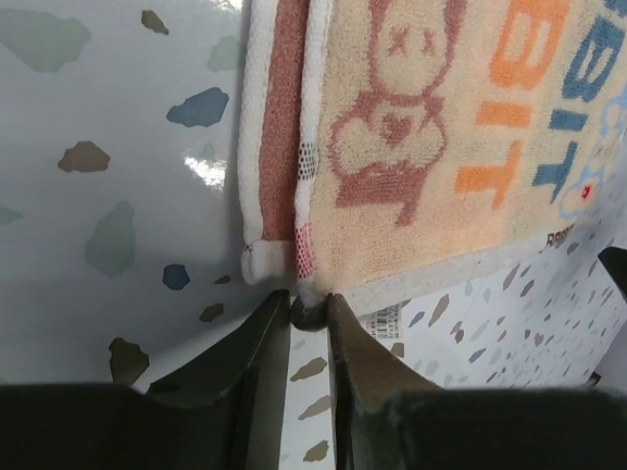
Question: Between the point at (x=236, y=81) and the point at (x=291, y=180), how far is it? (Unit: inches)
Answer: ~1.3 in

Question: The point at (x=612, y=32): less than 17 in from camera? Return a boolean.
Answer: True

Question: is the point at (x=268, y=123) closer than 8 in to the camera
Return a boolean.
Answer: True

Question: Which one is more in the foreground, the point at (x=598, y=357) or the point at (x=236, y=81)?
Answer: The point at (x=236, y=81), I think.

